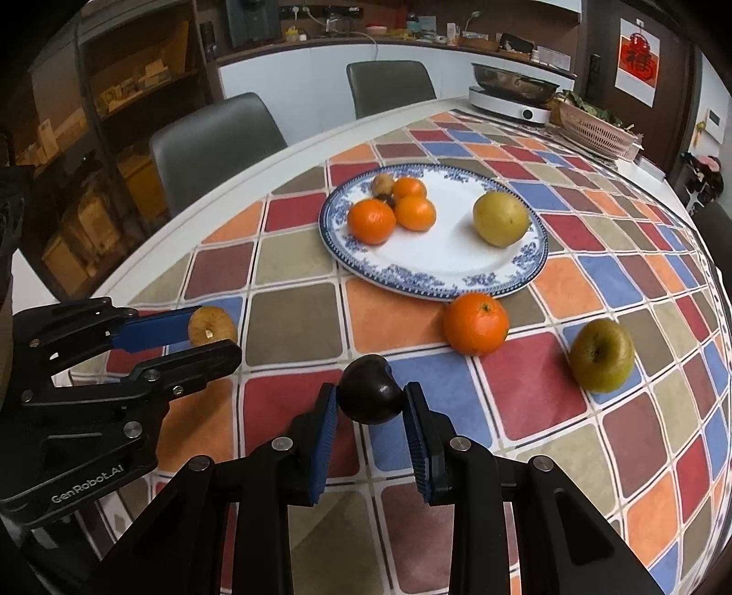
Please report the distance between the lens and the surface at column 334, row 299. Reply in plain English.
Roughly 20.6 centimetres from the viewpoint.
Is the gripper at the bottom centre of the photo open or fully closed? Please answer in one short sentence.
The gripper is partly open, with its jaws on either side of a dark round object.
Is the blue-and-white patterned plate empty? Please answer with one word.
No
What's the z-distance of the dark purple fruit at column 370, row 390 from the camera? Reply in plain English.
It's 10.5 centimetres away.
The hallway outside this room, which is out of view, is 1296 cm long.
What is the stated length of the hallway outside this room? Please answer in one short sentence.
The hallway is 1296 cm long.
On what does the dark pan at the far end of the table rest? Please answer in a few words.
On a white appliance
